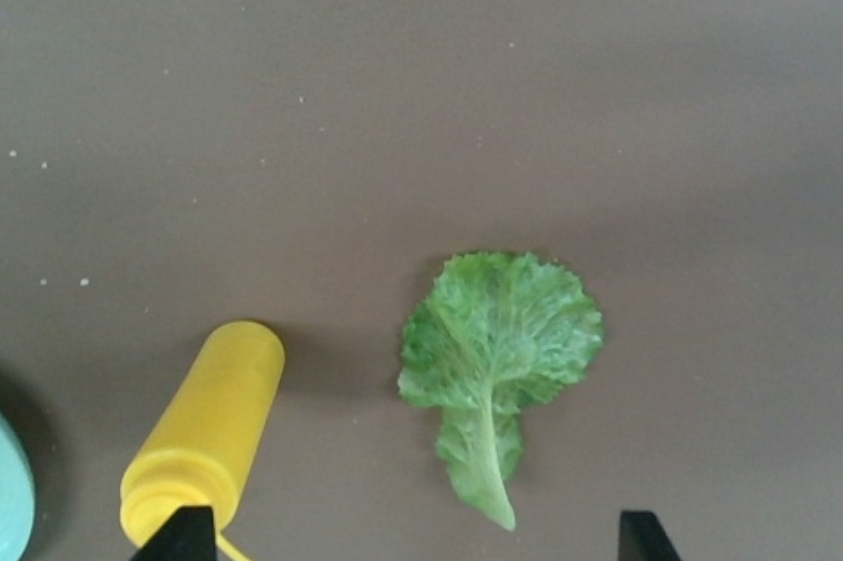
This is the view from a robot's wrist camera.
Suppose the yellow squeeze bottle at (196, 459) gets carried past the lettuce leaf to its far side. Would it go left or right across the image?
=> right
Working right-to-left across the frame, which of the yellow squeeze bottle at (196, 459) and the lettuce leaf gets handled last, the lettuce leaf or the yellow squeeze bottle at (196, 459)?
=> the yellow squeeze bottle
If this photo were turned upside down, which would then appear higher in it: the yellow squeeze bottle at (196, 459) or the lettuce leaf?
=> the yellow squeeze bottle
